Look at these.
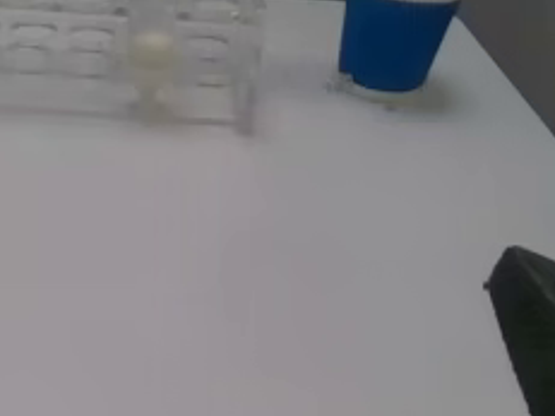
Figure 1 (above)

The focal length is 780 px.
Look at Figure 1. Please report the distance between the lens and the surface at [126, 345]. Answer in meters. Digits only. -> 0.314
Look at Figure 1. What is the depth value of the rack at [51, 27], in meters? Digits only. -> 0.466
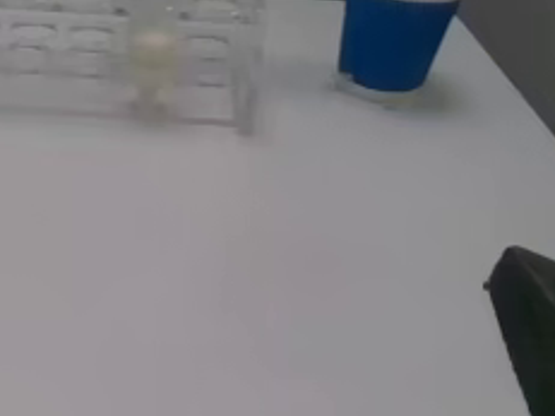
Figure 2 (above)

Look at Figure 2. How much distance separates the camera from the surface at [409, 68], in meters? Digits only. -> 0.538
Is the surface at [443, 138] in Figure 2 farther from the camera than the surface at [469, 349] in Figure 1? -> Yes.
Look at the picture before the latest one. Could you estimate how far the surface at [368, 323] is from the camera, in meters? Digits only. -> 0.354
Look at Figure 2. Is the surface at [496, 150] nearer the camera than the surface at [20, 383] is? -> No.
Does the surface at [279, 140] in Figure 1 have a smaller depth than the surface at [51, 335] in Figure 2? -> No.
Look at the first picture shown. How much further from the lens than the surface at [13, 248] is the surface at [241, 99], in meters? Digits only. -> 0.133
